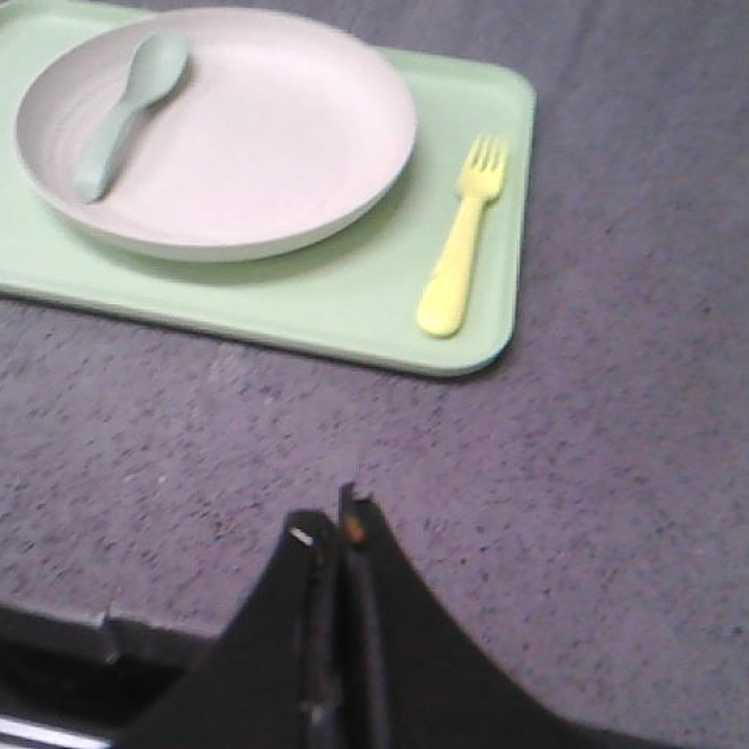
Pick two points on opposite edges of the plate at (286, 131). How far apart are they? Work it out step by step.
Physical size ≈ 22.0 cm
Edges: (14, 134), (414, 134)
Size in the image = 414 − 14 = 400 px
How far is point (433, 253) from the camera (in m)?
0.413
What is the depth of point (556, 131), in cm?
49.7
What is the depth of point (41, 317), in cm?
37.4
